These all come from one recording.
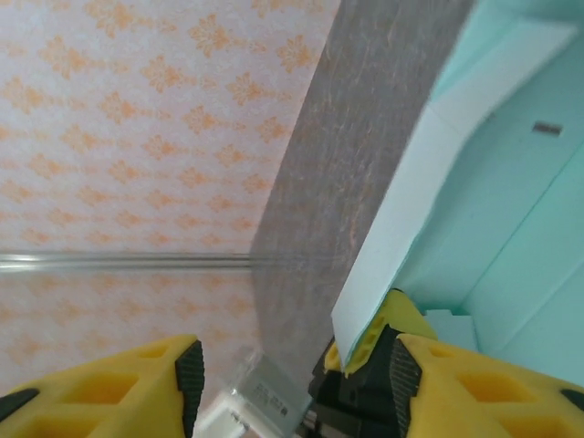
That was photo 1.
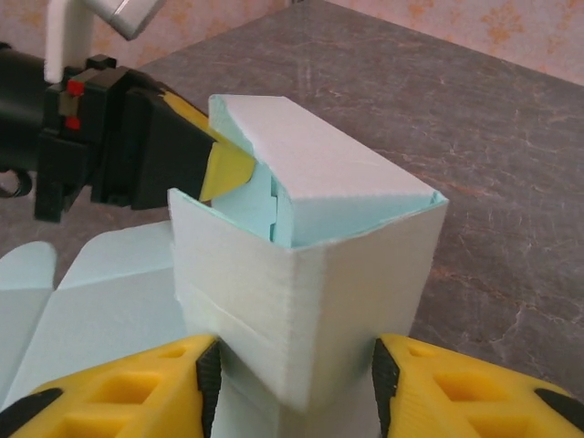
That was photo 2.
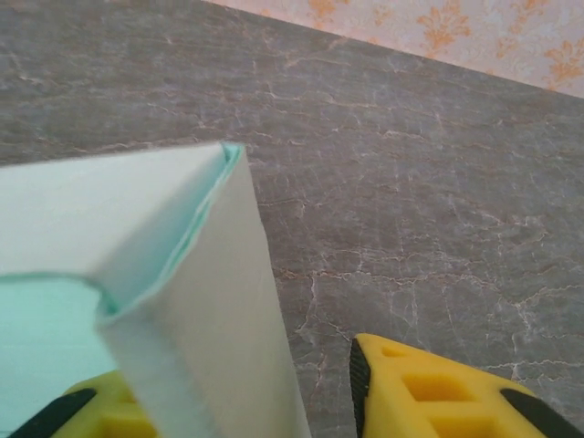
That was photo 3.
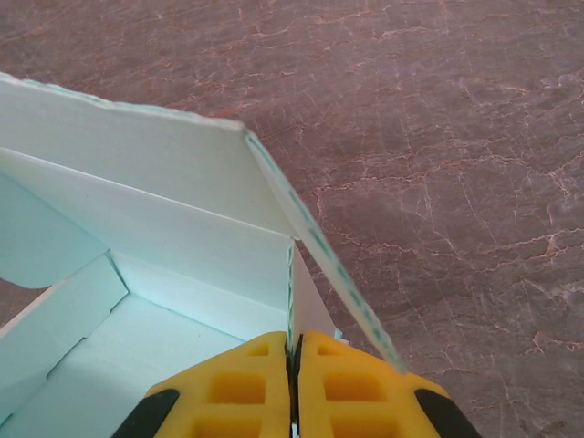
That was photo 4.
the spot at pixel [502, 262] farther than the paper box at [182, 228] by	67 mm
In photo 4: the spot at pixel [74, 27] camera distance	433 mm
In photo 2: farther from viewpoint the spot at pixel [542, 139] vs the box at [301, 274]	The spot at pixel [542, 139]
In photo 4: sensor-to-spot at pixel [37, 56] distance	417 mm
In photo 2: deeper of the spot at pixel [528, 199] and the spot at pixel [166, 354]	The spot at pixel [528, 199]
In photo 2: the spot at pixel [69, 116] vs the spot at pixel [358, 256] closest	The spot at pixel [358, 256]
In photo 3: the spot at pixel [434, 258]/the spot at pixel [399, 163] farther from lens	The spot at pixel [399, 163]
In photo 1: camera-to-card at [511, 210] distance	206 mm
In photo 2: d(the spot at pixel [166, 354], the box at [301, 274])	37 mm
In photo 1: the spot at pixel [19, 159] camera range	589 mm
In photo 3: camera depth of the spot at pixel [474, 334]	235 mm
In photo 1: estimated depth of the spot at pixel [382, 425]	175 mm
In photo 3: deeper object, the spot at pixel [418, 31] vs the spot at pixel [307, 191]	The spot at pixel [418, 31]
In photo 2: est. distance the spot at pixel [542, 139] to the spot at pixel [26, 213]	545 mm
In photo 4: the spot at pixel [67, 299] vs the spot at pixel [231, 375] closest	The spot at pixel [231, 375]
